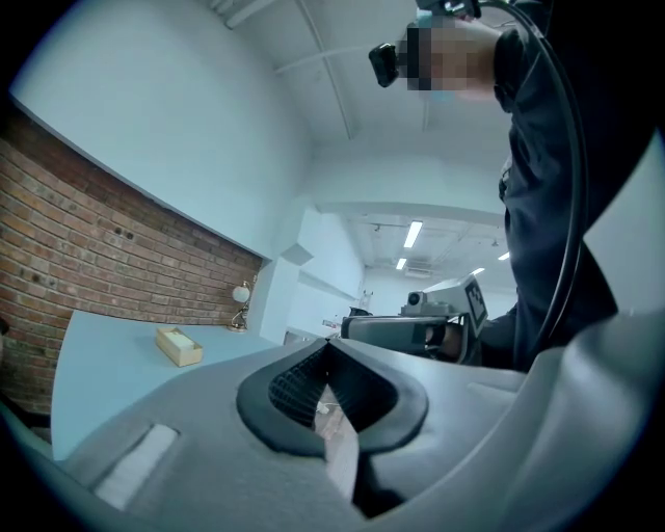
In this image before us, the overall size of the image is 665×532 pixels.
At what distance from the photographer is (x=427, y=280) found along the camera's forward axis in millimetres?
5034

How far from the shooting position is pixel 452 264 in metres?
4.630

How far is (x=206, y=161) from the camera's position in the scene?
0.685 metres

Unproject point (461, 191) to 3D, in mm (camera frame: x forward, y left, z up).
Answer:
(1089, -1187, 661)

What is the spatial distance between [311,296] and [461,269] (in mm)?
5476

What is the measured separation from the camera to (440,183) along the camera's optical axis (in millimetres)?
1175

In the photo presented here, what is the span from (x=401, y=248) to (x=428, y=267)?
1.692 metres

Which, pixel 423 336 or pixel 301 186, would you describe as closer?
pixel 423 336

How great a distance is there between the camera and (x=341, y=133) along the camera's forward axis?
1.572m

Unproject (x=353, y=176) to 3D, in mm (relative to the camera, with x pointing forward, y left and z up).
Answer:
(1481, -246, 918)

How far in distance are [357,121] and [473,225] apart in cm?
310.8

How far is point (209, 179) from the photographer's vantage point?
73.8 centimetres

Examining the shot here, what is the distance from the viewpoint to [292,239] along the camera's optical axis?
138.0 centimetres

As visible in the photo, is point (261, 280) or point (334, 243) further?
point (334, 243)

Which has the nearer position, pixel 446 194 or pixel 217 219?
pixel 217 219

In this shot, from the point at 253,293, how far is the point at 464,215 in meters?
2.081

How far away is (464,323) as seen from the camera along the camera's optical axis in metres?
0.132

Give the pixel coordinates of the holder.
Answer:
(180, 345)
